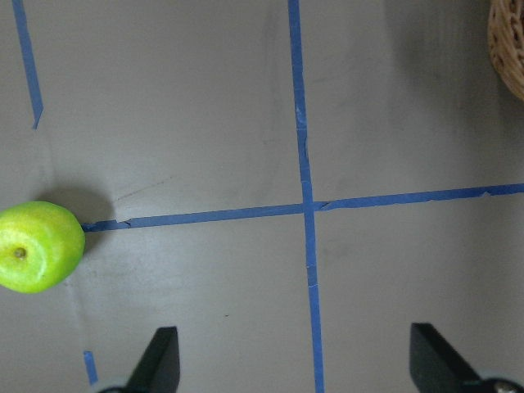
Question: Is the green apple left or right of the gripper, and by how much? A rough figure will do.
Answer: For the green apple: 0.20 m to the left.

Question: How far forward is the green apple, measured from the fingertips along where the gripper points? A rough figure will do.
Answer: 0.16 m from the fingertips.

